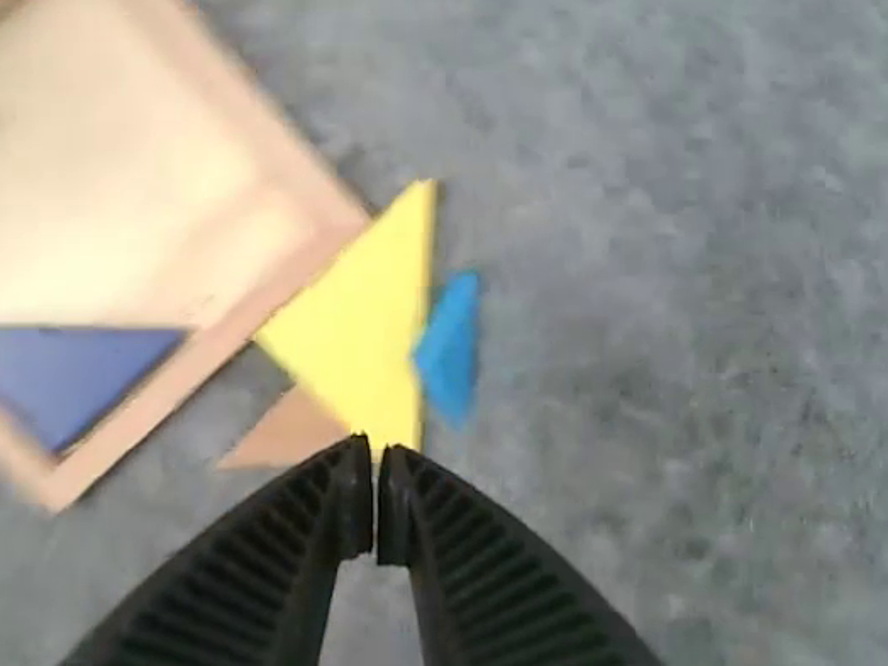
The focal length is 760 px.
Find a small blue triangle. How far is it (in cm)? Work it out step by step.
Location: (453, 349)
Endpoints: (441, 418), (450, 274)
Span in pixels = √((450 - 441)² + (418 - 274)²) = 144 px
Real span ≈ 4.5 cm
Depth = focal length × real span / span in pixels = 760 × 4.5 / 144 = 23.8 cm
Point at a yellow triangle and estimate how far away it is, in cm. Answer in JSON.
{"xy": [370, 333], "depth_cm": 22.9}
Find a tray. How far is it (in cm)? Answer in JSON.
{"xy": [241, 87], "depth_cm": 21.7}
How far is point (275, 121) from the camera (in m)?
0.219
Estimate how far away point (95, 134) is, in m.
0.216
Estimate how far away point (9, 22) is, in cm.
21.0
